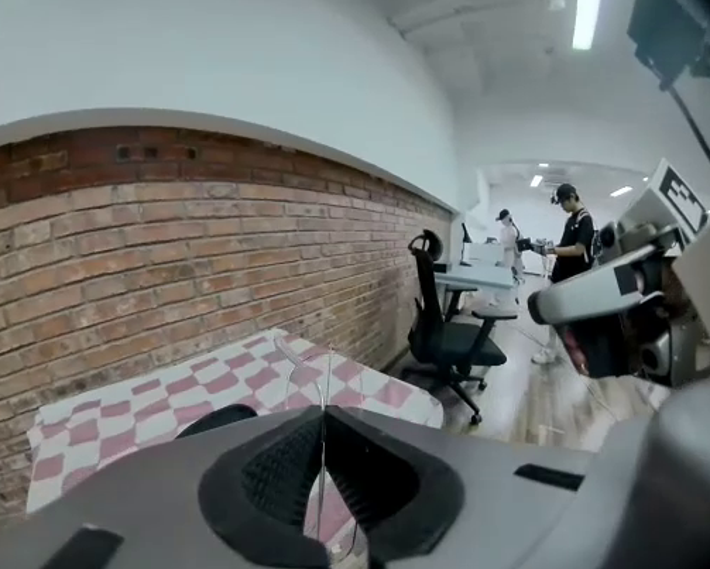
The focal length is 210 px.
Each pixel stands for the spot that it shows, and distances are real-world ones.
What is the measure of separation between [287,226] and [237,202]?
0.213 m

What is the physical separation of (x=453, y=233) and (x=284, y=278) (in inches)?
107.12

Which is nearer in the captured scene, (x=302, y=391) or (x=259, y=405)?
(x=259, y=405)

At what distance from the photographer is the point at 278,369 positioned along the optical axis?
51.0 centimetres

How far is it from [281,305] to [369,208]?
0.761m

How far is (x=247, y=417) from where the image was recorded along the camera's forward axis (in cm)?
31.4

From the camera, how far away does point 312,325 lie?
94.7cm

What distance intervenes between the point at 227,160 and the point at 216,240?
26.7 cm

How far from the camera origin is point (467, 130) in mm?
2399

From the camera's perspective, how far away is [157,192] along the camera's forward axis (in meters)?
0.408

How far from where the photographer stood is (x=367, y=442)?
7.3 cm

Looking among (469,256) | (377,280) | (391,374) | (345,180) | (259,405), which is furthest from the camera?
(469,256)

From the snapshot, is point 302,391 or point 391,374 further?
point 391,374

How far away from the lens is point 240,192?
0.611 meters

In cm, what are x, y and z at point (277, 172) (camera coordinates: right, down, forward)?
(-27.6, -42.1, 71.3)

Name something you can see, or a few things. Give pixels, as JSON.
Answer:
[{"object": "glasses", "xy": [325, 379]}]

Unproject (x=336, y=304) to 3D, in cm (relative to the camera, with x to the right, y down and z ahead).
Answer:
(-9.2, 10.0, 107.1)

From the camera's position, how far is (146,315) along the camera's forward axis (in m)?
0.412
